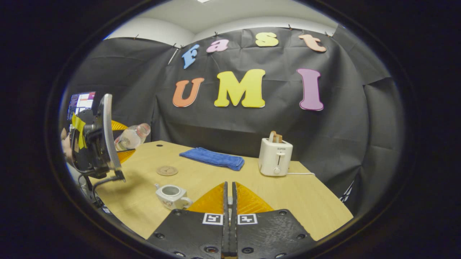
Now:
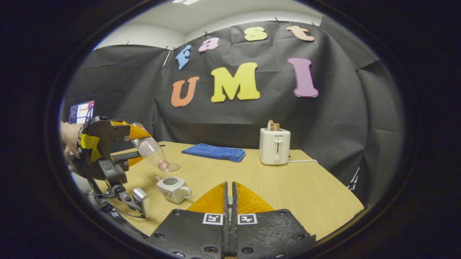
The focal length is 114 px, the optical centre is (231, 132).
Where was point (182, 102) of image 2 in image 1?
[184, 103]
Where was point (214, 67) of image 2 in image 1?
[221, 70]
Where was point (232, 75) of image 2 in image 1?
[239, 81]
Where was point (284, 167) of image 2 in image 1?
[282, 179]
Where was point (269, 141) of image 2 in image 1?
[271, 153]
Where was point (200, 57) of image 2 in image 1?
[207, 58]
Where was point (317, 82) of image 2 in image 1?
[323, 95]
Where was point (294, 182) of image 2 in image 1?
[292, 195]
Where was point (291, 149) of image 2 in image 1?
[291, 161]
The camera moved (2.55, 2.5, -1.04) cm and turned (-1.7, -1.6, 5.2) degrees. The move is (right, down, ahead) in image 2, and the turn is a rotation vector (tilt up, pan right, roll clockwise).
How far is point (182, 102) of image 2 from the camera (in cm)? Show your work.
Same point in image 1: (184, 103)
Lens distortion: too large to triangulate
Estimated depth ~ 85.6 cm
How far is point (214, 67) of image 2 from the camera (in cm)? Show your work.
Same point in image 1: (221, 70)
Lens distortion: too large to triangulate
Estimated depth ~ 74.3 cm
